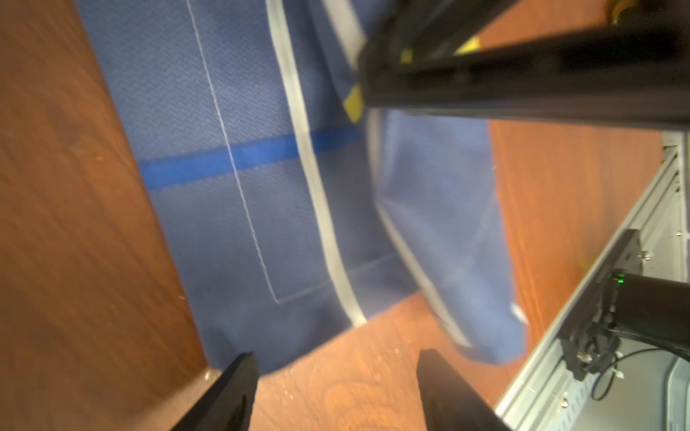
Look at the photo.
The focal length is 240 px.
In three-dimensional space, how far apart are the point at x=538, y=143 and the point at x=185, y=250?
approx. 27.4 centimetres
camera-to-point at x=339, y=241 minus camera-to-point at x=185, y=250?
approx. 2.9 centimetres
What's the distance to the point at x=538, y=143 from the camera position?
approx. 21.3 centimetres
Is the camera closer to the point at x=133, y=177 than to the point at x=577, y=267? Yes or no?
yes
At what distance from the camera does the point at x=231, y=223 appear?
approx. 10.4 centimetres
What distance is there between the point at x=231, y=223 and the point at x=577, y=267?
approx. 34.9 centimetres
What distance is the point at x=205, y=204 from the camera at?
approx. 9.9 centimetres
